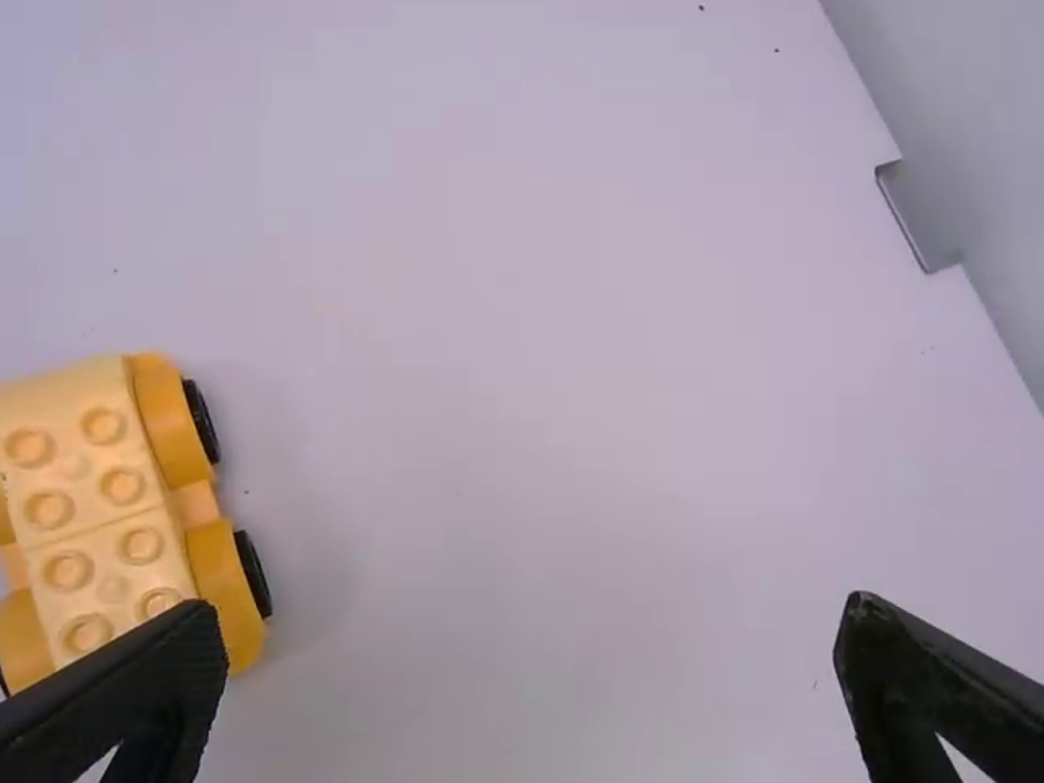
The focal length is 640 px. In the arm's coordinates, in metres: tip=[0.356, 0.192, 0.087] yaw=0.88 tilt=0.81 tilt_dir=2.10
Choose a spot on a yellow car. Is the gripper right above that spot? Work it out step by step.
Yellow car: pixel (118, 534)
Spot straight below the gripper: (401, 612)
Offset right in the picture ≈ -0.076 m
Offset up in the picture ≈ 0.020 m
Picture right, in the arm's axes = (cos(yaw), sin(yaw)) = (cos(0.88), sin(0.88)) = (0.637, 0.771)
Picture up, in the arm's axes = (-sin(yaw), cos(yaw)) = (-0.771, 0.637)
Move = offset right · picture right + offset up · picture up = -0.076 · (0.637, 0.771) + 0.020 · (-0.771, 0.637) = (-0.064, -0.046) m
New position = tip + move = (0.356, 0.192) + (-0.064, -0.046) = (0.292, 0.146) m
Distance to move = √((-0.064)² + (-0.046)²) = 0.079 m
Lined up (within 0.02 m)? 0.079 ≥ 0.02, so no
